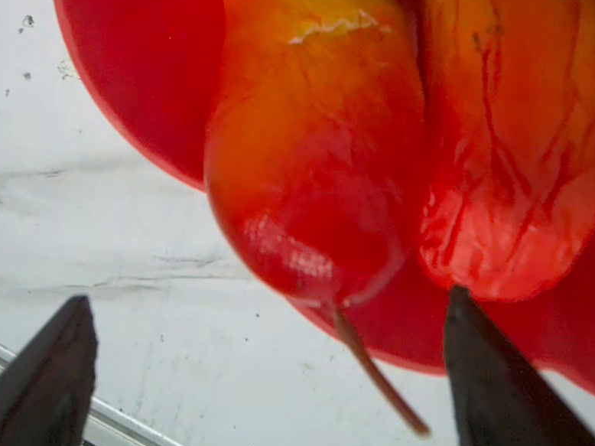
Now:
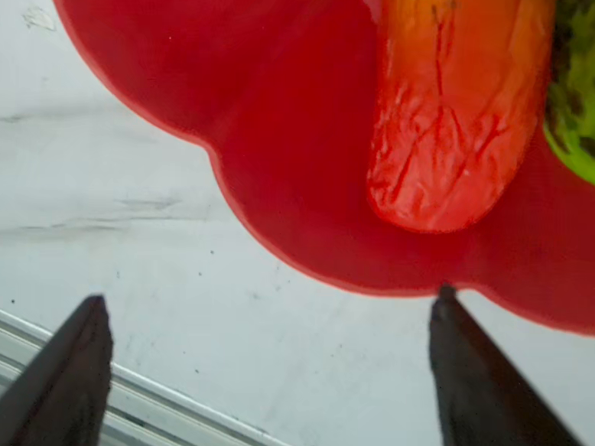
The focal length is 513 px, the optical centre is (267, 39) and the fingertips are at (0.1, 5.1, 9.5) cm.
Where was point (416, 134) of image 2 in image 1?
[468, 184]
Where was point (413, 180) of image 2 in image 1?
[468, 238]
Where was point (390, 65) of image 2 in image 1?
[430, 104]
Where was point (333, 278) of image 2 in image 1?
[382, 351]
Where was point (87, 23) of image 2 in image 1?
[101, 70]
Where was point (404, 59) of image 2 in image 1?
[446, 96]
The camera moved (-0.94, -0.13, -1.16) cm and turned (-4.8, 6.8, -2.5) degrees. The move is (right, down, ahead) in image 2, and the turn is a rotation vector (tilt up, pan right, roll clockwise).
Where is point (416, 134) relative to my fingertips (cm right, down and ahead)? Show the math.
Same point in image 1: (468, 184)
Lens distortion: small
Without the rotation = (468, 184) rotated by (4.8, -6.8, 2.5) degrees = (392, 141)
Shift in x = 392 − 416 = -24 px
Pixels from centre = 392 − 267 = 125 px
Depth = (focal length × move right − pixels from centre × move ahead) / shift = (513 × (-0.94) − 125 × (-1.16)) / (-24) = (-482.22 − (-145)) / (-24) = -337.22 / (-24) = 14.1 cm
Right of the camera ≈ 4.1 cm
Down from the camera ≈ 2.4 cm
From the fingertips = (right, down, depth) − fingertips = (4.1, 2.4, 14.1) − (0.1, 5.1, 9.5) = (4.0, -2.7, 4.6) cm
Is that point where the fingertips would close? no
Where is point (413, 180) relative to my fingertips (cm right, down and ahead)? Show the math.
Same point in image 1: (468, 238)
Lens distortion: small
Without the rotation = (468, 238) rotated by (4.8, -6.8, 2.5) degrees = (389, 190)
Shift in x = 389 − 413 = -24 px
Pixels from centre = 389 − 267 = 122 px
Depth = (focal length × move right − pixels from centre × move ahead) / shift = (513 × (-0.94) − 122 × (-1.16)) / (-24) = (-482.22 − (-141.52)) / (-24) = -340.7 / (-24) = 14.2 cm
Right of the camera ≈ 4.0 cm
Down from the camera ≈ 3.6 cm
From the fingertips = (right, down, depth) − fingertips = (4.0, 3.6, 14.2) − (0.1, 5.1, 9.5) = (3.9, -1.5, 4.7) cm
Is that point where the fingertips would close? no
